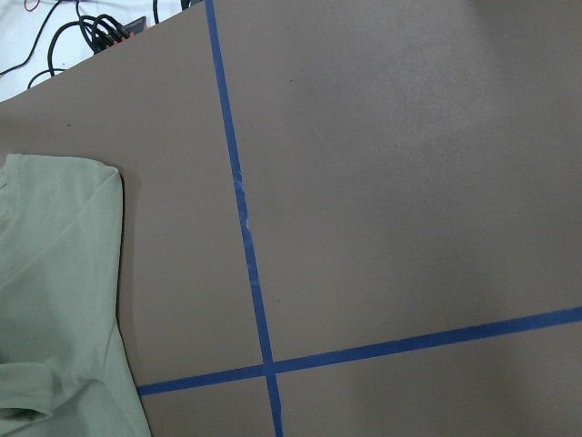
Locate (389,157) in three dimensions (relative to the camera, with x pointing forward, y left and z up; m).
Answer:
(0.370, -0.086, 0.053)

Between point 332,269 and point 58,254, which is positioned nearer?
point 332,269

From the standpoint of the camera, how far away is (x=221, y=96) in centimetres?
44.5

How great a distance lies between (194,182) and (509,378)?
1.089 ft

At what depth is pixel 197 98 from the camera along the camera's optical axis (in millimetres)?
456

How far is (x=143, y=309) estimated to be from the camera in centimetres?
43.6

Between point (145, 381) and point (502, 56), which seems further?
point (145, 381)

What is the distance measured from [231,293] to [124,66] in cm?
30.6

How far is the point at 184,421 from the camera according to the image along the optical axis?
0.398 m

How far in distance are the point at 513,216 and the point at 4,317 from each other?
0.558 m

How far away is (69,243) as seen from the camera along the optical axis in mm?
483

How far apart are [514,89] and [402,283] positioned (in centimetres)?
18.3

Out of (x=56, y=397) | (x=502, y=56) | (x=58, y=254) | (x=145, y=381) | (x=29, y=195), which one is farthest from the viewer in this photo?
(x=29, y=195)

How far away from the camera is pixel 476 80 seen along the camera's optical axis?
0.354 meters

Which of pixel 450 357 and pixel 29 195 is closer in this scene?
pixel 450 357

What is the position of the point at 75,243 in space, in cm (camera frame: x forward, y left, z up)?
(47.8, 24.7, -3.0)

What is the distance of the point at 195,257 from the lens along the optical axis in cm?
42.4

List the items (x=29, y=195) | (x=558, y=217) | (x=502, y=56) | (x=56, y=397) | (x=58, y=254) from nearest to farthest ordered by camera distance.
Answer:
(x=558, y=217) < (x=502, y=56) < (x=56, y=397) < (x=58, y=254) < (x=29, y=195)

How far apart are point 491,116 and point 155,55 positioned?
0.367 meters

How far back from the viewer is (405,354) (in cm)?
33.9

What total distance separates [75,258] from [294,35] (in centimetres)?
34.1

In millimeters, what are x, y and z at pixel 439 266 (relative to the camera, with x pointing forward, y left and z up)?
(341, -120, -40)

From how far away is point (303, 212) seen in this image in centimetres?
39.1
